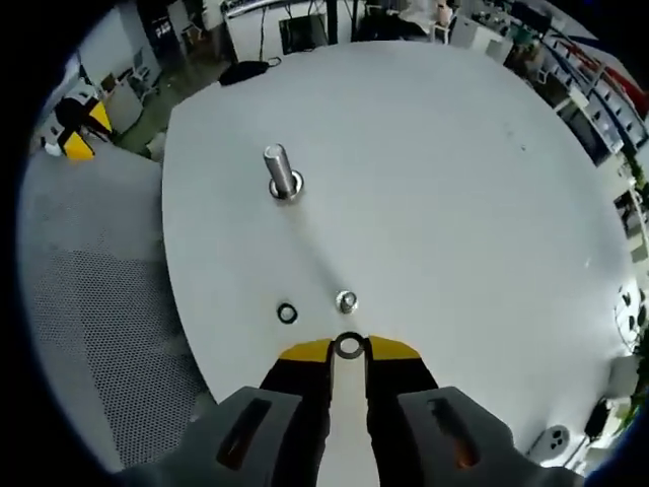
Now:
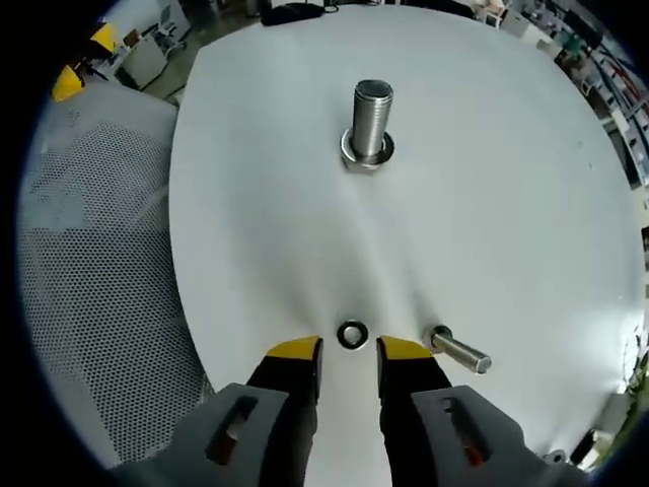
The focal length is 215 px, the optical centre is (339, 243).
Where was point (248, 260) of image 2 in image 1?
[220, 271]
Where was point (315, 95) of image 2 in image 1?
[258, 151]
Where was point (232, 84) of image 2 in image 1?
[201, 146]
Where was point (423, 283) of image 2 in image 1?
[336, 272]
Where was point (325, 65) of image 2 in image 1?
[266, 123]
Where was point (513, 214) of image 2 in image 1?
[420, 209]
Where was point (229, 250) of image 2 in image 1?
[208, 266]
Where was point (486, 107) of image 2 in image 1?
[398, 126]
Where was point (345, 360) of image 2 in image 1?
[287, 333]
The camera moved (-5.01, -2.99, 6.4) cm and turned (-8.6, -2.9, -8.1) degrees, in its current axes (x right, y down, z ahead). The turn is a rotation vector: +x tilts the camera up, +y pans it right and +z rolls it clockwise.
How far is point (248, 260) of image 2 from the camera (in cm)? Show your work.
Same point in image 1: (220, 271)
Lens distortion: too large to triangulate
Depth ≈ 14.0 cm
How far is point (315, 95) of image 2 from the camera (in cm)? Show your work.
Same point in image 1: (258, 151)
Lens distortion: too large to triangulate
Depth ≈ 16.7 cm
